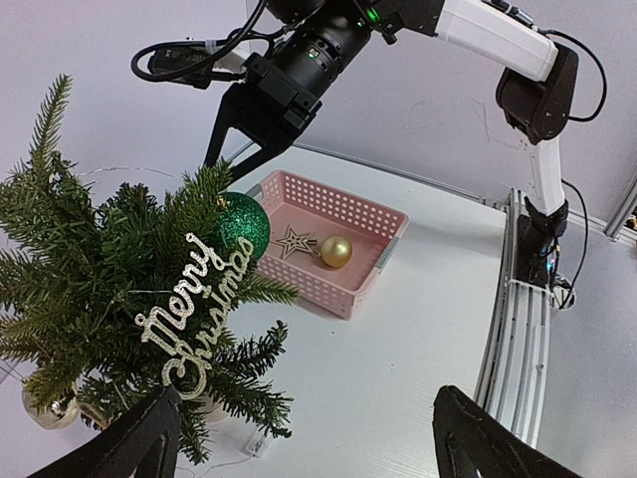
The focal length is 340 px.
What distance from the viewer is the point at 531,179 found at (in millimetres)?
459

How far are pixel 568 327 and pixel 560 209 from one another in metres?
0.216

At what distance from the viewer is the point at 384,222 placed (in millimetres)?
624

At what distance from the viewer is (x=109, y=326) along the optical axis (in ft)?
0.579

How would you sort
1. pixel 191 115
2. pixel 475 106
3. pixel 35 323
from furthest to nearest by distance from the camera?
1. pixel 191 115
2. pixel 475 106
3. pixel 35 323

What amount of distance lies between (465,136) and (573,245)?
14.47 inches

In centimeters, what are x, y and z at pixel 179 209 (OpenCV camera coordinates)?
(-8.9, -1.6, 22.2)

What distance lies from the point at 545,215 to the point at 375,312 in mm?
353

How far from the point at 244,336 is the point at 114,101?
1.603ft

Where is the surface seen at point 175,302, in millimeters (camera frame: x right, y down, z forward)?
(-79, 41, 187)

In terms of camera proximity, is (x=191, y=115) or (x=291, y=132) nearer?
(x=291, y=132)

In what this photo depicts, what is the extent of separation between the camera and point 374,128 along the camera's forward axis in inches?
32.45

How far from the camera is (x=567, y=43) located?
0.467 meters

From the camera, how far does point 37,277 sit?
0.162 metres

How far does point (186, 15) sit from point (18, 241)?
64.4 centimetres

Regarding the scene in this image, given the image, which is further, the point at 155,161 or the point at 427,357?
the point at 155,161

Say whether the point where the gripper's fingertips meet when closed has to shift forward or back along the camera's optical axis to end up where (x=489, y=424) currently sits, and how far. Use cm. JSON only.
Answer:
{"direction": "back", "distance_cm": 2.6}

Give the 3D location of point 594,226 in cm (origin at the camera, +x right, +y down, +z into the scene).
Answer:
(73.0, -1.8, 65.5)

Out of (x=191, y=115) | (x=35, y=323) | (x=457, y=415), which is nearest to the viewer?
(x=457, y=415)

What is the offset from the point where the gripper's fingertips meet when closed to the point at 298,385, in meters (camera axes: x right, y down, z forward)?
(-0.016, 0.167, 0.364)

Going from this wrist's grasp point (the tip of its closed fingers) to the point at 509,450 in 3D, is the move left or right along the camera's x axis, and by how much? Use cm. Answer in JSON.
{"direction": "right", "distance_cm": 4.4}

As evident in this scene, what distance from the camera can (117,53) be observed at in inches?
19.45

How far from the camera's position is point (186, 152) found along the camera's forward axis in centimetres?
76.3

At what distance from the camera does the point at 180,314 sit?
18.6cm

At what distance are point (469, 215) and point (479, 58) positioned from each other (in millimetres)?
352

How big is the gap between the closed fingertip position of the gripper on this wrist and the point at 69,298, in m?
0.169

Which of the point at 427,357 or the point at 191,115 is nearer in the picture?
the point at 427,357
